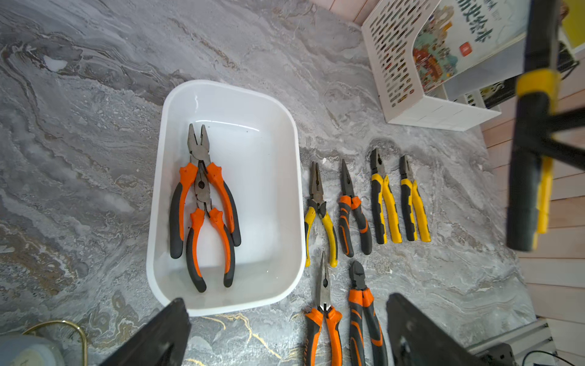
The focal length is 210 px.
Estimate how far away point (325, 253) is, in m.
0.327
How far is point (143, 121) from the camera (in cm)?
27.3
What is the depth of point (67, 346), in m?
0.196
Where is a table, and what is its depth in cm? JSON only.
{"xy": [95, 126], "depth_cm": 25.0}
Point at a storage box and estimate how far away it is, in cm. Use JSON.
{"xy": [297, 189], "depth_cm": 26.5}
